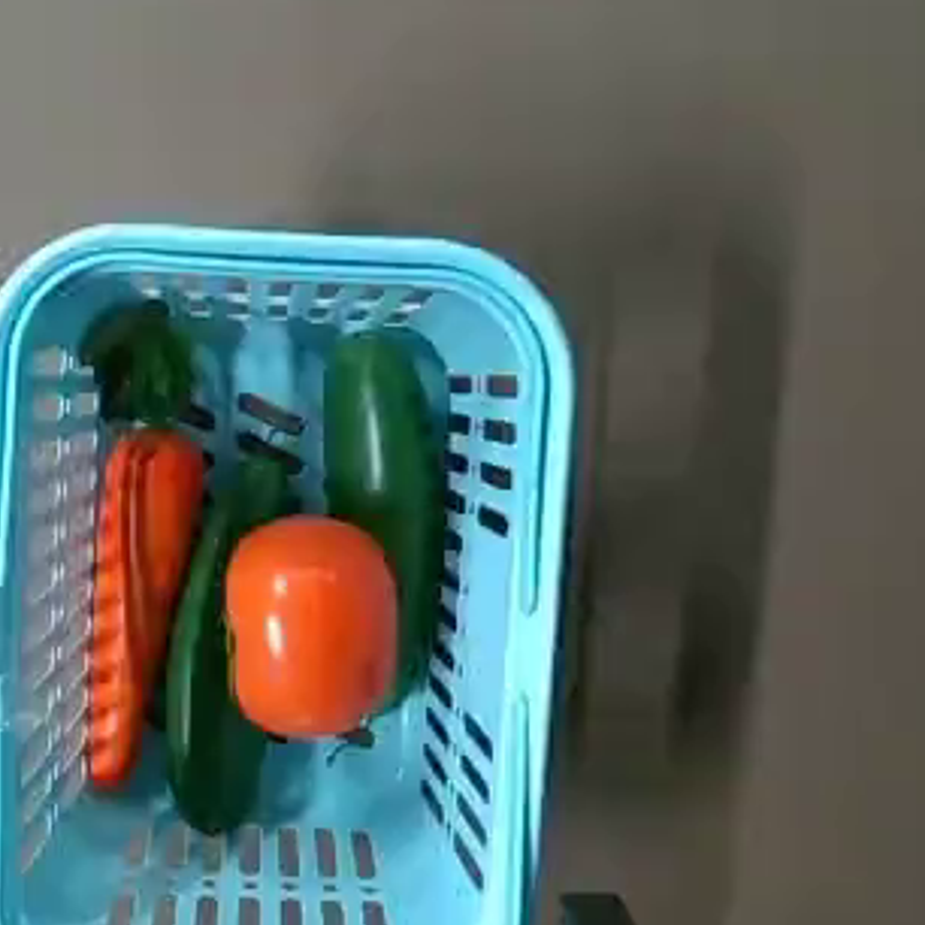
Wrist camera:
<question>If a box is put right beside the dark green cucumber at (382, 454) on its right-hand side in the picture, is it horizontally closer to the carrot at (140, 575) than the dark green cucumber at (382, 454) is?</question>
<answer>no</answer>
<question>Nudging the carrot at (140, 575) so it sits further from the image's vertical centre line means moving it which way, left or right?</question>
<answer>left</answer>
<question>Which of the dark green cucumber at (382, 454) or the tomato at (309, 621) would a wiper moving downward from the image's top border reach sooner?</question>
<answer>the dark green cucumber</answer>
